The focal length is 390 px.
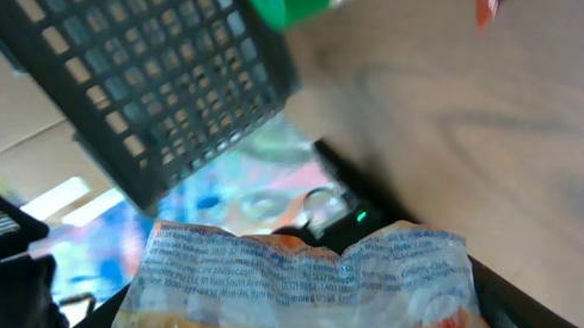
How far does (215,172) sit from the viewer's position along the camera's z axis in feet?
3.351

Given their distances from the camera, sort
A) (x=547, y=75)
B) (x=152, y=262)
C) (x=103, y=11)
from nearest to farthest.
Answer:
(x=152, y=262) → (x=547, y=75) → (x=103, y=11)

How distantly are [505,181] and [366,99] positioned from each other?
6.40 inches

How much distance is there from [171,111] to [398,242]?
17.29 inches

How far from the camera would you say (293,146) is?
3.365 feet

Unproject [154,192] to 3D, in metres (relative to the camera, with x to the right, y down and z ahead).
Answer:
(-0.181, 0.037, 0.518)

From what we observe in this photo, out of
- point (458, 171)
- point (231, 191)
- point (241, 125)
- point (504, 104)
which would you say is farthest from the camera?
point (231, 191)

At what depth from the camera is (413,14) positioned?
0.213 meters

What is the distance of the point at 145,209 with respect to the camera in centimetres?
51.7

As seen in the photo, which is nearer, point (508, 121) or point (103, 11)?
point (508, 121)

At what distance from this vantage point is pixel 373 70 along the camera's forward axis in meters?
0.305

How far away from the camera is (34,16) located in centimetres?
36.7

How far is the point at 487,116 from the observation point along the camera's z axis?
20.1 centimetres

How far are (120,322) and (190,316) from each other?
11 mm

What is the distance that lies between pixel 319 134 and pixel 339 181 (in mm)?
114

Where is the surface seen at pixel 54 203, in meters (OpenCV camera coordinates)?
(-0.578, 0.095, 0.955)

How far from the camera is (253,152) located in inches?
39.98

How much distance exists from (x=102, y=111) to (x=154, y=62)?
3.16 inches

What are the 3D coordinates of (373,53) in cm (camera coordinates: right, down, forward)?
(6.2, -8.4, 28.8)

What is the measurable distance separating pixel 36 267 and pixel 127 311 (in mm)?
381

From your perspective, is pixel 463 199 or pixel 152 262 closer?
pixel 152 262

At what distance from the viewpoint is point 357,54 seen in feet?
1.036

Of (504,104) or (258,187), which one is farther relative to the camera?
(258,187)
